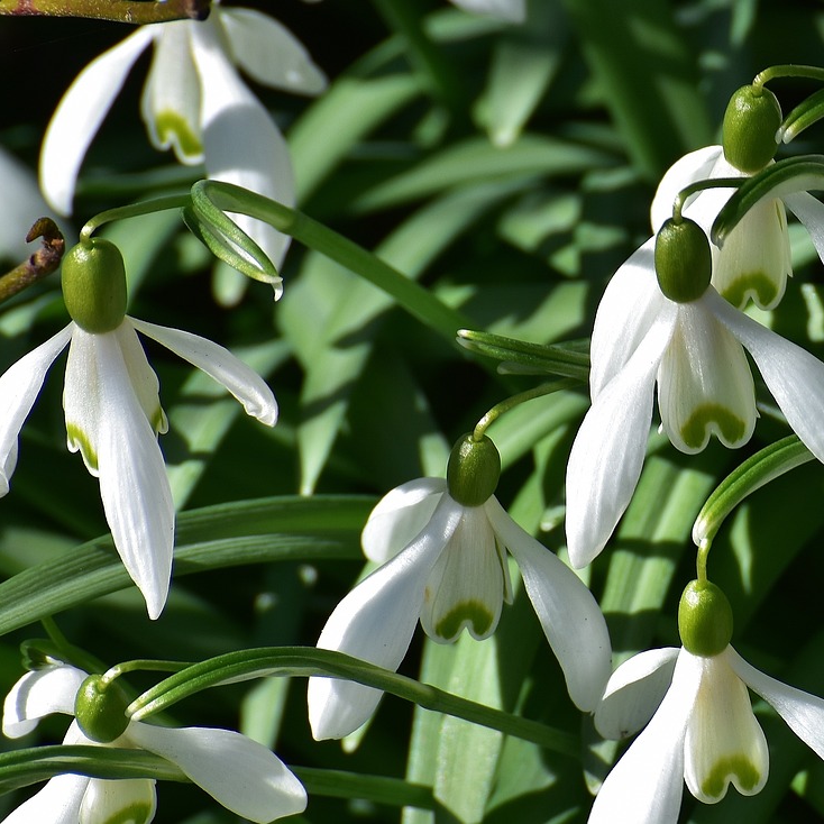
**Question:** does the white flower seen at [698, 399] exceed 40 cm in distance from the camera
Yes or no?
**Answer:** No.

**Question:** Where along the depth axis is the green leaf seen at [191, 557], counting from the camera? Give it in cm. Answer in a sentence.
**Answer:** The green leaf seen at [191, 557] is at a depth of 20.3 cm.

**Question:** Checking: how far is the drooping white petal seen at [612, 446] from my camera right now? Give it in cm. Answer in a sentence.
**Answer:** The drooping white petal seen at [612, 446] is at a depth of 16.4 cm.

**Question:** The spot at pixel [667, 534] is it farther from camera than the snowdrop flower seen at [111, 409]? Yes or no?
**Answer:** Yes.

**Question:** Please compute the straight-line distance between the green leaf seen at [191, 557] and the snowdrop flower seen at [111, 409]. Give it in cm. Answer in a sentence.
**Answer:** Between the green leaf seen at [191, 557] and the snowdrop flower seen at [111, 409], the distance is 3.3 cm.

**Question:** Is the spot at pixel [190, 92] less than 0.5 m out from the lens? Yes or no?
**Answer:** Yes.

